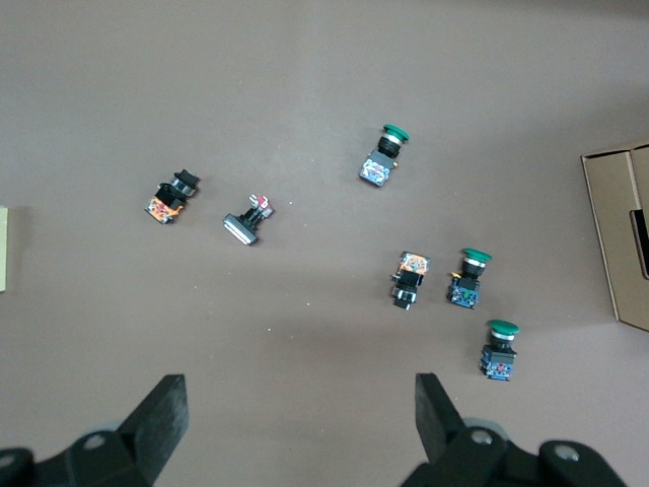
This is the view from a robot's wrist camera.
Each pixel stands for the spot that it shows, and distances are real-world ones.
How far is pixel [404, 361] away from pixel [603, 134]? 42.3 cm
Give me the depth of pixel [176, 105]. 54.0 cm
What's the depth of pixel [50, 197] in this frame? 55.0 cm
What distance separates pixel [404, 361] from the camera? 56.7 cm
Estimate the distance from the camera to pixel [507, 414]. 57.2 cm
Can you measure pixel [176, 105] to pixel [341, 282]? 33.7 cm
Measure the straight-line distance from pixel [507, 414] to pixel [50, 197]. 72.9 cm
